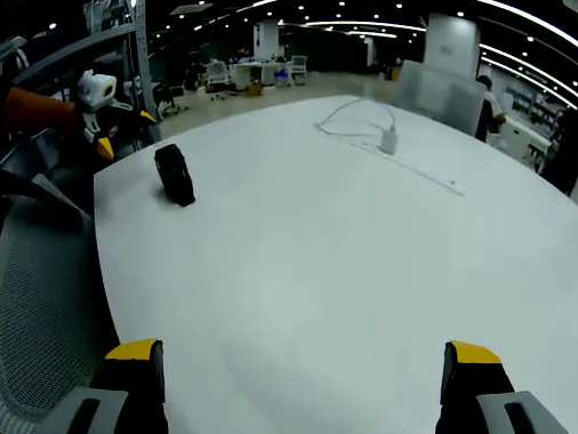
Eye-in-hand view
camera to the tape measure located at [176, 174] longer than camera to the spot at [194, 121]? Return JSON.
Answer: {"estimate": false}
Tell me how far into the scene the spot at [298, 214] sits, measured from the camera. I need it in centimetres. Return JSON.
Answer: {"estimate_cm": 35.1}
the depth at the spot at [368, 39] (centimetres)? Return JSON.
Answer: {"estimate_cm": 453.7}
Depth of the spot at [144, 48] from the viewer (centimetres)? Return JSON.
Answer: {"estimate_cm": 72.0}
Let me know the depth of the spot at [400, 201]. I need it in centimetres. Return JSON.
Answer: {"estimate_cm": 37.7}
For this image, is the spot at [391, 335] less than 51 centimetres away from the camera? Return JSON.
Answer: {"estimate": true}
